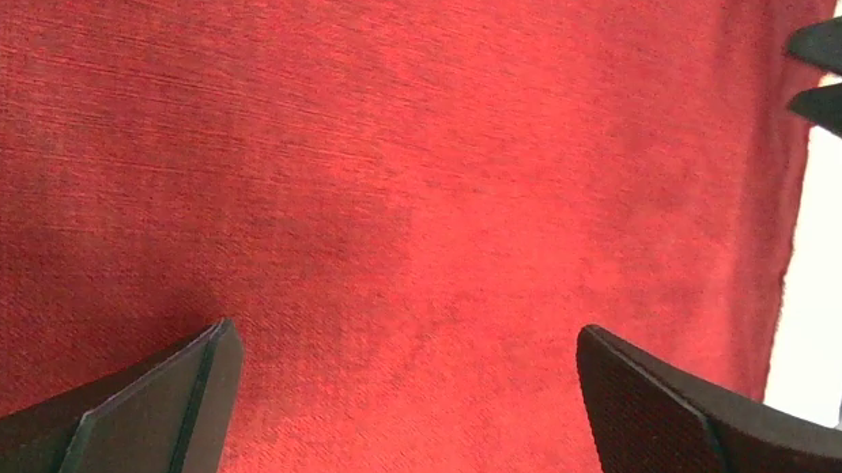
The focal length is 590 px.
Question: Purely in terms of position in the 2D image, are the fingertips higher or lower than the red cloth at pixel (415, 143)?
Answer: lower

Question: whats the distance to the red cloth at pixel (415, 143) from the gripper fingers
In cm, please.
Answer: 7 cm

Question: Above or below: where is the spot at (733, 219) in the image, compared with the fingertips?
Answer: above

